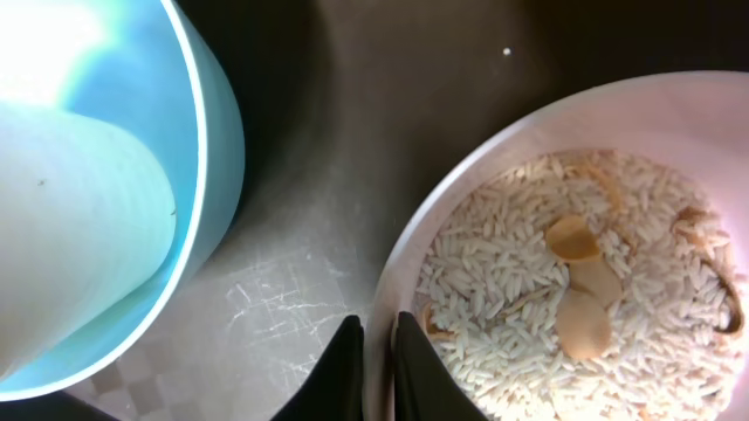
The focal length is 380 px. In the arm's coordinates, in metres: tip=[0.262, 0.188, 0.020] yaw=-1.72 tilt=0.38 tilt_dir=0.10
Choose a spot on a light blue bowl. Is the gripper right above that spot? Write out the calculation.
Light blue bowl: at (108, 59)
Spot straight below the gripper: (380, 309)
Gap right in the picture ≈ -0.091 m
Gap up in the picture ≈ 0.082 m
Picture right, in the arm's axes = (cos(yaw), sin(yaw)) = (cos(-1.72), sin(-1.72)) = (-0.149, -0.989)
Picture up, in the arm's axes = (-sin(yaw), cos(yaw)) = (0.989, -0.149)
Move = gap right × picture right + gap up × picture up = -0.091 × (-0.149, -0.989) + 0.082 × (0.989, -0.149) = (0.095, 0.078) m
New position = tip + move = (0.262, 0.188) + (0.095, 0.078) = (0.357, 0.266) m
Distance to move = √(0.095² + 0.078²) = 0.123 m
Lined up (within 0.02 m)? 0.123 ≥ 0.02, so no
